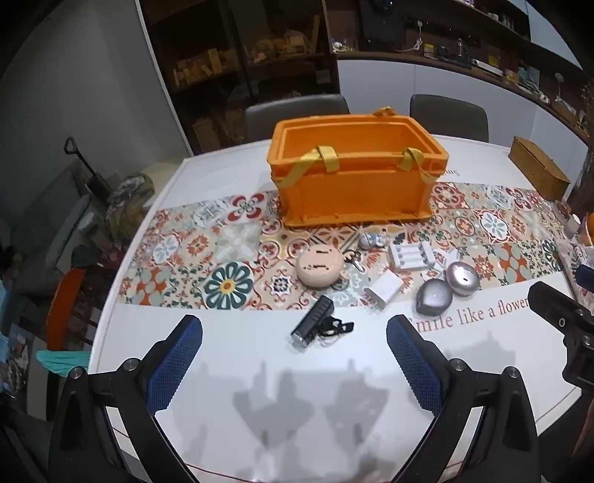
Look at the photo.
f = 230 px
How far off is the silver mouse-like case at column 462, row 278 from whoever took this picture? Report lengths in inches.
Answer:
11.0
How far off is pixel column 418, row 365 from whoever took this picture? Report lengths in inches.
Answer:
2.9
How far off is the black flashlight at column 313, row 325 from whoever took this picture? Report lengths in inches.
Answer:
11.2
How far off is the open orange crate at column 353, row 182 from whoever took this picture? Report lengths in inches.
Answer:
13.4
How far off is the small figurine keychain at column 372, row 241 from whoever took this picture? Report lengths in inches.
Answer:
14.1
